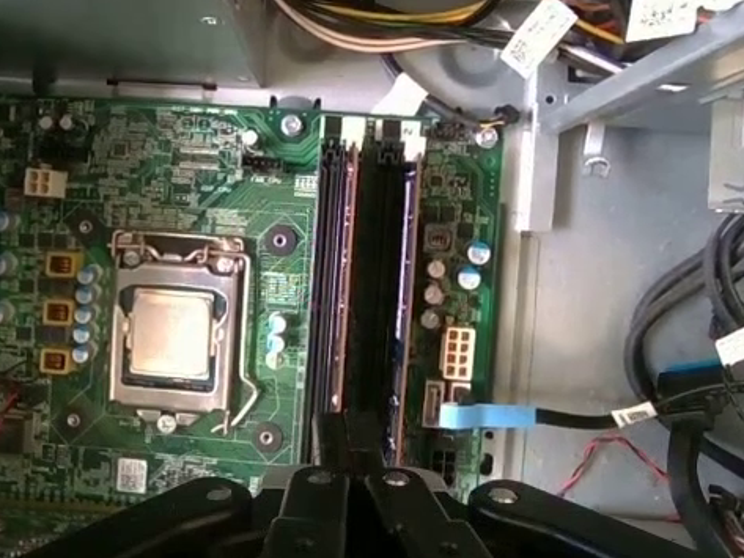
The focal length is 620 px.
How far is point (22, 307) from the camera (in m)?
0.242
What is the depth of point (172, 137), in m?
0.237
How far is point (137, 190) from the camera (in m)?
0.238
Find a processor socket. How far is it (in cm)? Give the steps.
Pixel: (176, 349)
Edges: (176, 414), (182, 235)
Size in pixels = sqrt((182 - 176)^2 + (414 - 235)^2) = 179 px
Physical size: about 6.8 cm
Depth = focal length * physical size / size in pixels = 620 * 6.8 / 179 = 23.6 cm
